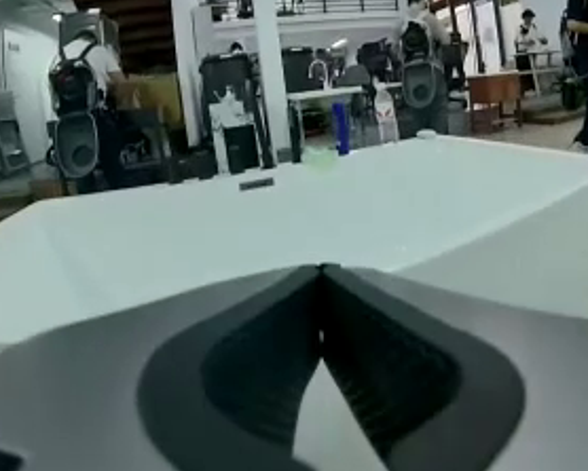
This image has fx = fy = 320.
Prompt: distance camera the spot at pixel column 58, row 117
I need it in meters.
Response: ~1.804 meters.

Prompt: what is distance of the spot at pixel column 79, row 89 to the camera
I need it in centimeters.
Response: ~174.9 centimeters.

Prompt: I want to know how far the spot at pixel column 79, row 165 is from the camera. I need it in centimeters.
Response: ~191.3 centimeters.

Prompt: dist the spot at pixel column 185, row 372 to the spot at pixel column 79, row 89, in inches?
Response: ~93.2 inches.

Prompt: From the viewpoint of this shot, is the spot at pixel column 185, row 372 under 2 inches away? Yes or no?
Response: No.

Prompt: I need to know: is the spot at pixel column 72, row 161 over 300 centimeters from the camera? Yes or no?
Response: No.

